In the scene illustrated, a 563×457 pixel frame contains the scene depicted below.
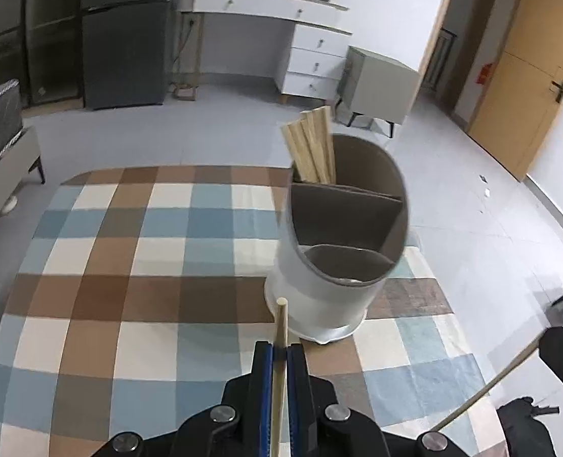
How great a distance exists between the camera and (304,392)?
7.8 cm

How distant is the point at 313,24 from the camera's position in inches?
59.39

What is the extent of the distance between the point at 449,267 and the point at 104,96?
74.65 inches

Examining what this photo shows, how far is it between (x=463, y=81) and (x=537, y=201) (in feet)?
6.67

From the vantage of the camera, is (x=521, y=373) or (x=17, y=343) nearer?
(x=17, y=343)

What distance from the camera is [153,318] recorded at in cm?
29.3

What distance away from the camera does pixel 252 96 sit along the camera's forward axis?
190.0 cm

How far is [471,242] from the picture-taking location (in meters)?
1.17

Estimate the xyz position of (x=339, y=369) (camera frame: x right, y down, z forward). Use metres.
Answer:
(0.059, 0.140, 0.288)

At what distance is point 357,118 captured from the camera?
196.6cm

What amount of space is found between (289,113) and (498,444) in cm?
181.6

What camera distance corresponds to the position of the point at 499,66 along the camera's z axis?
83.19 inches

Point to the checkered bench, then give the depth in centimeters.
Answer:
(101, 296), 29.7 centimeters

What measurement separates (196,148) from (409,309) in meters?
1.16

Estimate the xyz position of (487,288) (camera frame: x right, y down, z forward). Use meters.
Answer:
(0.774, 0.195, 0.973)

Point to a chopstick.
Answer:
[278,387]

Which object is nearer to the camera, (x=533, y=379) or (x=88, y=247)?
(x=88, y=247)

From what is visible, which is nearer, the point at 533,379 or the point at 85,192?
the point at 85,192

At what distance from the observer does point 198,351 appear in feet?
0.91

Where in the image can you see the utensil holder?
(339, 256)
